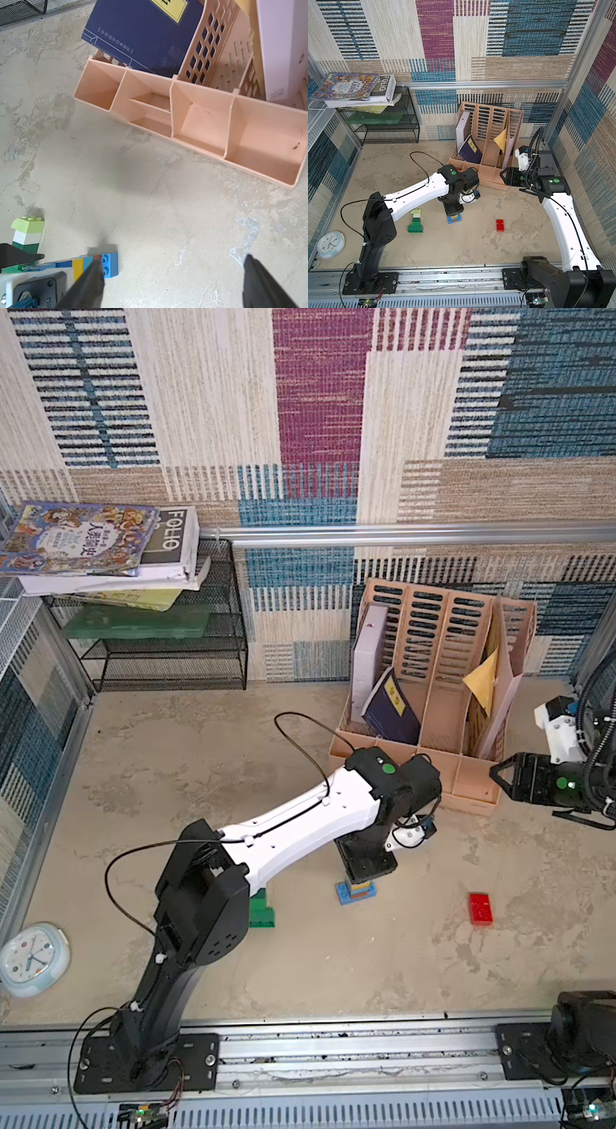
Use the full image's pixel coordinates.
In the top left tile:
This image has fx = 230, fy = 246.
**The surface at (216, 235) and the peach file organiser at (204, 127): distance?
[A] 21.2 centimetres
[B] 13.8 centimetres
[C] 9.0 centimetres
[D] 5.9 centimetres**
[B]

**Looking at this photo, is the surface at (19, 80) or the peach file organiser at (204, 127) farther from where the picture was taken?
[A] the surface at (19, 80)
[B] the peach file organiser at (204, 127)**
[A]

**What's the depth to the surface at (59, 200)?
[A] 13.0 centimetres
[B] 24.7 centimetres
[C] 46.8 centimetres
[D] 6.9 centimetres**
[C]

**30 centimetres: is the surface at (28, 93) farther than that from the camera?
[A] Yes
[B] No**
[A]

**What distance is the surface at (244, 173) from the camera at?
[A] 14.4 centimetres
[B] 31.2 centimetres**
[B]

